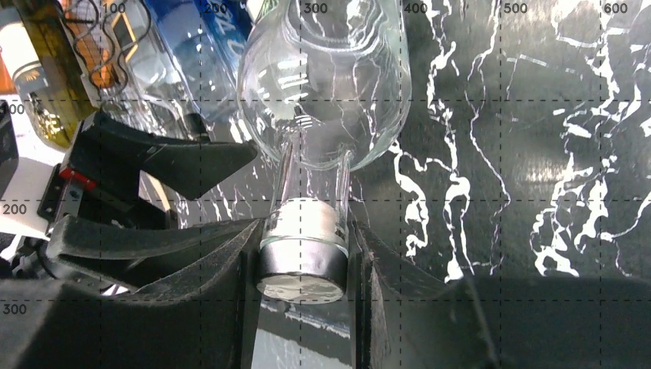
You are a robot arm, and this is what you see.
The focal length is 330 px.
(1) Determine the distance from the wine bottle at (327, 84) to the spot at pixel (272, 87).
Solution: about 2.7cm
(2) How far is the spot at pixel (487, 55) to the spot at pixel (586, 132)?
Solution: about 8.0cm
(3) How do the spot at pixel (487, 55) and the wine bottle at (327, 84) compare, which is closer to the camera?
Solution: the wine bottle at (327, 84)
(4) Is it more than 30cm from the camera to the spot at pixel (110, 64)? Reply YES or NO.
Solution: YES
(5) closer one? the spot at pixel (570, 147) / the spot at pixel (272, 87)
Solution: the spot at pixel (272, 87)
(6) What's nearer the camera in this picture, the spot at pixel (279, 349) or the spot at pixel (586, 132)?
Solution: the spot at pixel (586, 132)
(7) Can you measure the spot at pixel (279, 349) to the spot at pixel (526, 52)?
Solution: about 51.2cm
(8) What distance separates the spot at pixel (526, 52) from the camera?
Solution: about 21.3cm
